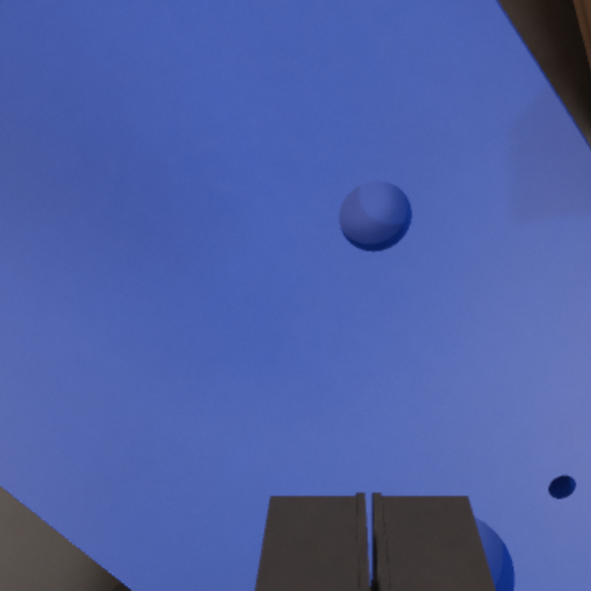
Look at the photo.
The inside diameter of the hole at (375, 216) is 1.4 cm.
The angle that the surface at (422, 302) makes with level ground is 0 degrees.
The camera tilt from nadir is 23 degrees.
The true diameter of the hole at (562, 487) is 0.6 cm.
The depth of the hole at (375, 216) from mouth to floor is 0.4 cm.
